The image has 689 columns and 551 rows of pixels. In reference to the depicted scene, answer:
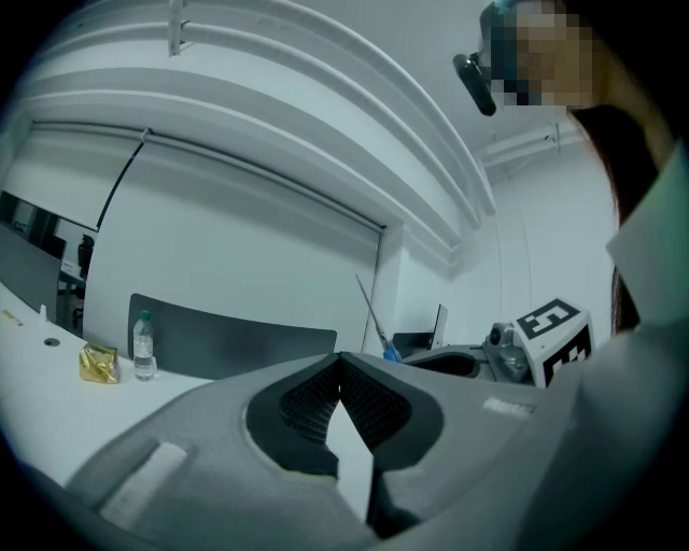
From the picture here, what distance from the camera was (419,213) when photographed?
133.2 centimetres

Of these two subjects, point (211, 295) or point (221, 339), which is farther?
point (211, 295)

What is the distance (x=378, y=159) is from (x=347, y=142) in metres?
0.226

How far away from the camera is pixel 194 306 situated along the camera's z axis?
61.5 cm

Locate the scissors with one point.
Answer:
(375, 318)

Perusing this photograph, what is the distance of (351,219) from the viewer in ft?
3.771

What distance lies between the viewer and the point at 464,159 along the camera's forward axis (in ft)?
2.340

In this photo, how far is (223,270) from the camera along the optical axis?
2.305ft

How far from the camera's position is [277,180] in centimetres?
84.4

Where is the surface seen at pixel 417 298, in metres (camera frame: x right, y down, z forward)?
(0.614, 0.205, 1.267)

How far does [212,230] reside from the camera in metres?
0.676

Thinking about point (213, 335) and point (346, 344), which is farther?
point (346, 344)

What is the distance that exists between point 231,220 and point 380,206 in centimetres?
90.7

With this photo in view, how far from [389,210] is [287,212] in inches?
26.58

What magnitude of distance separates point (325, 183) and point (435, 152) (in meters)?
1.467

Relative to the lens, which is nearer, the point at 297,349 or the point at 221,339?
the point at 221,339

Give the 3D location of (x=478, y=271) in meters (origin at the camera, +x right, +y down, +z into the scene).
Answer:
(1.483, -0.024, 1.477)

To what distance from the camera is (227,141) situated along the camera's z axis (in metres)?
0.608
